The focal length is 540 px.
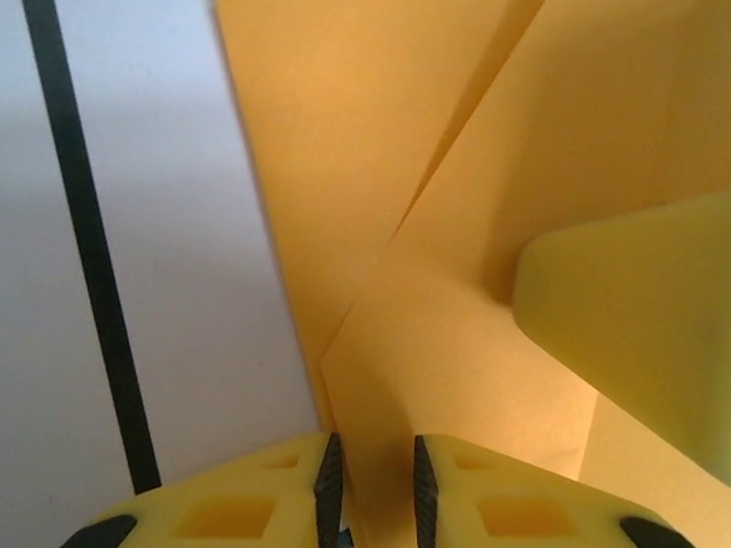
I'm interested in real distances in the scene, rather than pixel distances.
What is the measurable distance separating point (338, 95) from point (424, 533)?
0.072 m

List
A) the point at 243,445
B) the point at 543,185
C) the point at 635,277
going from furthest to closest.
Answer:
the point at 543,185 > the point at 243,445 > the point at 635,277

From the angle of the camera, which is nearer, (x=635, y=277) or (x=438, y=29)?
(x=635, y=277)

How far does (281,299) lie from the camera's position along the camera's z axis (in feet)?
0.297

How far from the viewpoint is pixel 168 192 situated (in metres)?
0.082

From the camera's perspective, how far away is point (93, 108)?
0.252ft

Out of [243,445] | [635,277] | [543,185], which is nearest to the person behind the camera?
[635,277]

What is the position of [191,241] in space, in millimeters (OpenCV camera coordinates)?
(-27, -5, 84)

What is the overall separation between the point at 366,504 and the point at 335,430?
1.6cm

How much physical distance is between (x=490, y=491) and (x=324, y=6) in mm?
79

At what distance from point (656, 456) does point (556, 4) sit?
4.07 inches

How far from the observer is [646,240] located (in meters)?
0.068

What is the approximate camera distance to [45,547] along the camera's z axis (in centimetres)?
7.9

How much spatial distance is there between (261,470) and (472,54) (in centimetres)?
8.1

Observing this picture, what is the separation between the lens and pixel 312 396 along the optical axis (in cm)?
9.4

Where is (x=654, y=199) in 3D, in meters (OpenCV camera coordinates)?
(0.067, -0.017, 0.124)

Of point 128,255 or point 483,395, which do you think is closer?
point 128,255

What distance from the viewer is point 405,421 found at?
0.329ft

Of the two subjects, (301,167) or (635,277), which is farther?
(301,167)

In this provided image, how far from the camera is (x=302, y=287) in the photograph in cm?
9.1

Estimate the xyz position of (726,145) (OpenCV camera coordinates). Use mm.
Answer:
(90, -32, 132)

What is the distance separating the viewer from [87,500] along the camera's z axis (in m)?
0.080
